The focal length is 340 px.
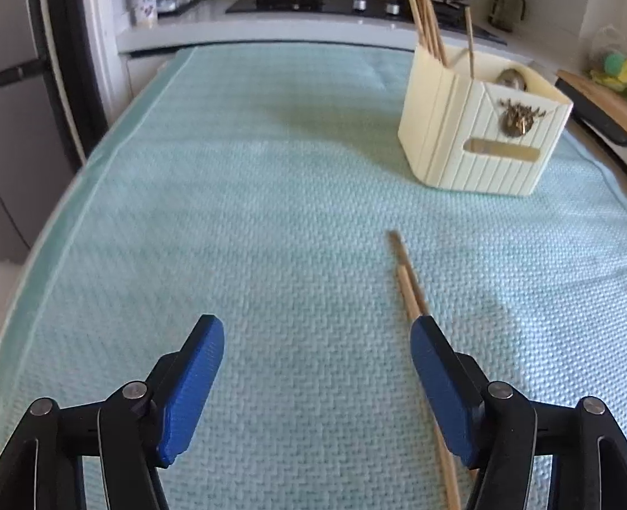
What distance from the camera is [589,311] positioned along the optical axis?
24.4cm

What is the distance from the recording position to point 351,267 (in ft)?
0.875

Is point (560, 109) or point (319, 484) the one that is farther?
point (560, 109)

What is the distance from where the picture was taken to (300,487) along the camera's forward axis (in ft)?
0.525

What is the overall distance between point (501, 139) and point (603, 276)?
190 millimetres

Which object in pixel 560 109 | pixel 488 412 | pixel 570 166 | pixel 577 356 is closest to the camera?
pixel 488 412

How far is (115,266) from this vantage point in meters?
0.250

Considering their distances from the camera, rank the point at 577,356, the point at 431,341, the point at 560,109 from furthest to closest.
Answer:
the point at 560,109 > the point at 577,356 > the point at 431,341

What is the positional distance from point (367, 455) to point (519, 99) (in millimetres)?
310

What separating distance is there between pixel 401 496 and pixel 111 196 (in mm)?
350

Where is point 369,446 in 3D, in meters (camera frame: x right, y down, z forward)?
(0.032, 0.113, 0.179)

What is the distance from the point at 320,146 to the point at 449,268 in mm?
194

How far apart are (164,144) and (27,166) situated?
0.783 m

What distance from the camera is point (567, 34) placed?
0.683m

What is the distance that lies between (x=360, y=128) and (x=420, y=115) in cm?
10.4

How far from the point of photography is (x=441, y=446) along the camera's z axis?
0.175 m

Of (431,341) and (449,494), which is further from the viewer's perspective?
(449,494)

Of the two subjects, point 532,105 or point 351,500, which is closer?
point 351,500

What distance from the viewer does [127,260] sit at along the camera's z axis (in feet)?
0.841

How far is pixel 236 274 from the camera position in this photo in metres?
0.256

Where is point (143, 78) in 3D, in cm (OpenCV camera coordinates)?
(-40.9, -41.5, 67.4)

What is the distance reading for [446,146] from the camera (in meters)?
0.299

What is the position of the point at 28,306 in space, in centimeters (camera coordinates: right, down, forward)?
(-23.7, 4.8, 21.2)
